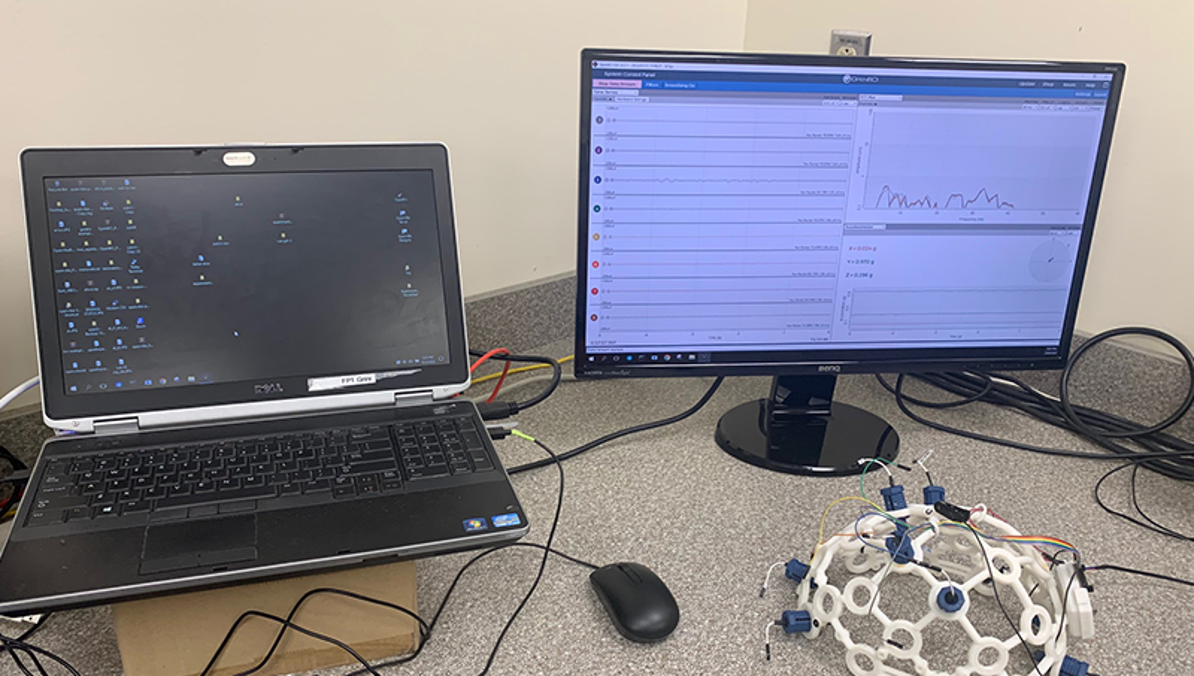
> As seen in the photo, which lies farther from the camera: the black cable at [624, 432] or the black computer mouse?
A: the black computer mouse B: the black cable
B
> As seen in the photo, which lies farther from the camera: the laptop keyboard or the yellow cable at [520, 370]?
A: the laptop keyboard B: the yellow cable
B
> As seen in the photo, which lies farther from the camera: the surface at [160, 317] or the surface at [1138, 217]?
A: the surface at [160, 317] B: the surface at [1138, 217]
B
> As seen in the photo, which lies farther from the camera: the surface at [187, 405] or the surface at [299, 126]?
A: the surface at [187, 405] B: the surface at [299, 126]
B
> Less than 500 mm between the lens and the computer monitor?
A: No B: Yes
A
